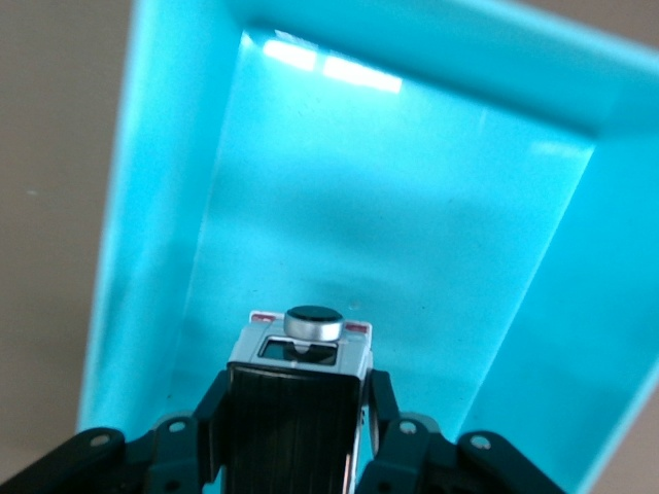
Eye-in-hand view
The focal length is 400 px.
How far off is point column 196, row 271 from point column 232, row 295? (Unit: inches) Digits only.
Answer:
1.1
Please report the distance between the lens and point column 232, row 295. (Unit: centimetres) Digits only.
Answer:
26.5
